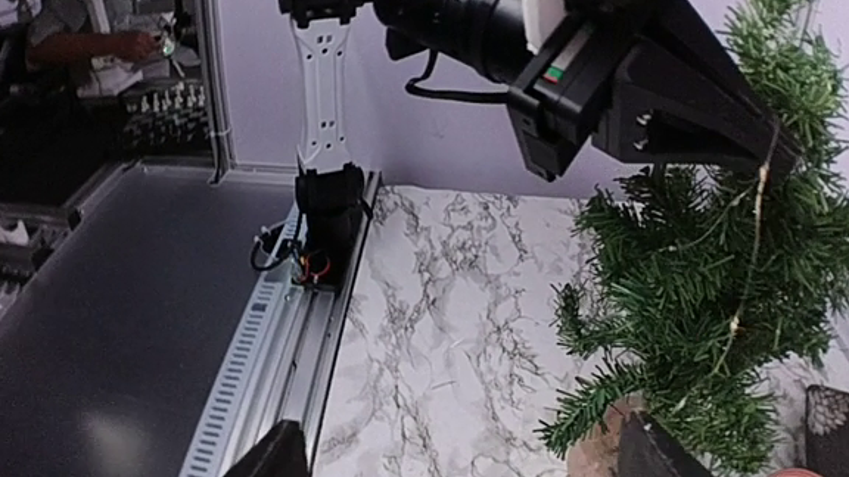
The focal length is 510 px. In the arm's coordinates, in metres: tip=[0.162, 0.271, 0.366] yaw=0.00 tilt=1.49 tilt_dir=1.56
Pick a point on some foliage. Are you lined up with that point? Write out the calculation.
Foliage: pixel (702, 290)
Going straight down, the gripper lands: below the image
Error right in the image ≈ 0.145 m
Error up in the image ≈ 0.142 m
Image right, in the arm's axes = (cos(yaw), sin(yaw)) = (cos(0.00), sin(0.00)) = (1.000, 0.000)
Image up, in the arm's axes = (-sin(yaw), cos(yaw)) = (0.000, 1.000)
Move = error right * image right + error up * image up = 0.145 * (1.000, 0.000) + 0.142 * (0.000, 1.000) = (0.145, 0.142) m
New position = tip + move = (0.162, 0.271) + (0.145, 0.142) = (0.307, 0.413) m
Length of the move = sqrt(0.145^2 + 0.142^2) = 0.203 m
Lined up (within 0.02 m)? 0.203 >= 0.02, so no
